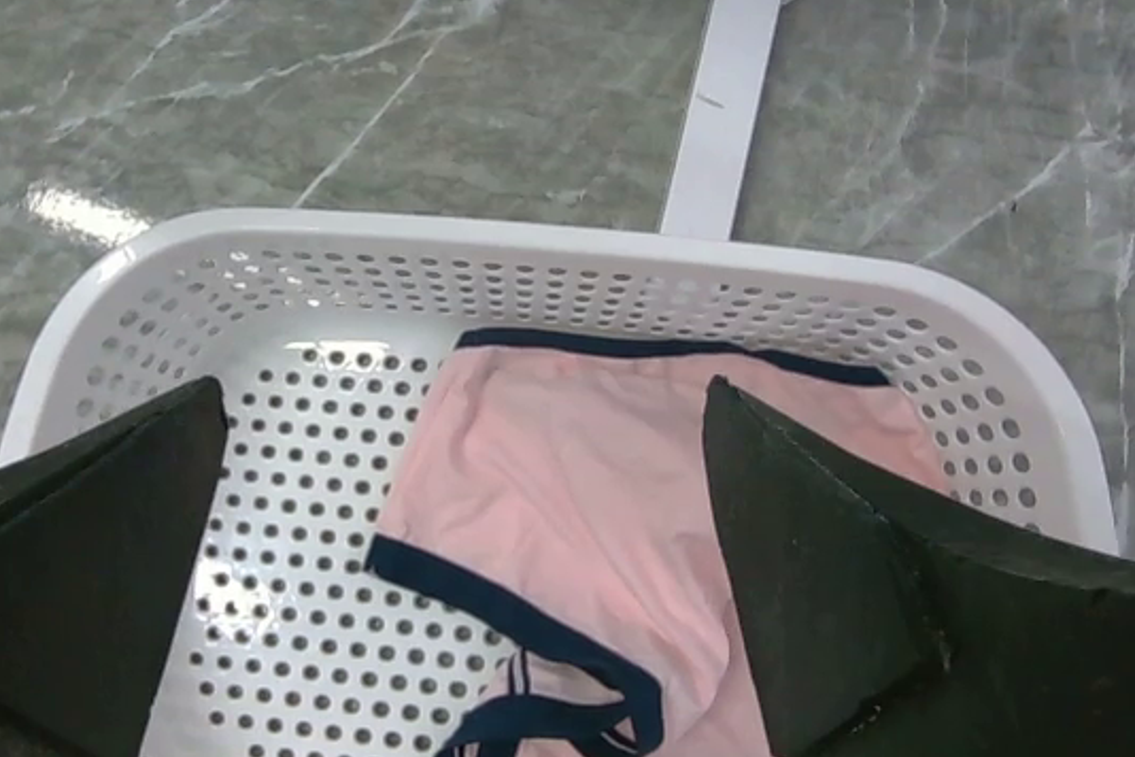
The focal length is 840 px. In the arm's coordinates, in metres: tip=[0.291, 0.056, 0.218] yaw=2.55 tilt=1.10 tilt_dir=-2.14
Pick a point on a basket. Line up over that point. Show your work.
Basket: pixel (313, 690)
Where the gripper would land: (504, 449)
Gap right in the picture: about -0.078 m
Gap up in the picture: about -0.096 m
Picture right, in the arm's axes = (cos(yaw), sin(yaw)) = (cos(2.55), sin(2.55)) = (-0.830, 0.558)
Picture up, in the arm's axes = (-sin(yaw), cos(yaw)) = (-0.558, -0.830)
Move = gap right * picture right + gap up * picture up = -0.078 * (-0.830, 0.558) + (-0.096) * (-0.558, -0.830) = (0.118, 0.036) m
New position = tip + move = (0.291, 0.056) + (0.118, 0.036) = (0.409, 0.092) m
Distance to move = sqrt(0.118^2 + 0.036^2) = 0.123 m
Lined up to begin with (within 0.02 m)? 0.123 >= 0.02, so no
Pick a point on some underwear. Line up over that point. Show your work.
Underwear: pixel (549, 513)
Where the gripper would land: (504, 449)
Gap right in the picture: about 0.017 m
Gap up in the picture: about -0.026 m
Picture right, in the arm's axes = (cos(yaw), sin(yaw)) = (cos(2.55), sin(2.55)) = (-0.830, 0.558)
Picture up, in the arm's axes = (-sin(yaw), cos(yaw)) = (-0.558, -0.830)
Move = gap right * picture right + gap up * picture up = 0.017 * (-0.830, 0.558) + (-0.026) * (-0.558, -0.830) = (0.000, 0.031) m
New position = tip + move = (0.291, 0.056) + (0.000, 0.031) = (0.291, 0.087) m
Distance to move = sqrt(0.000^2 + 0.031^2) = 0.031 m
Lined up to begin with (within 0.02 m)? 0.031 >= 0.02, so no
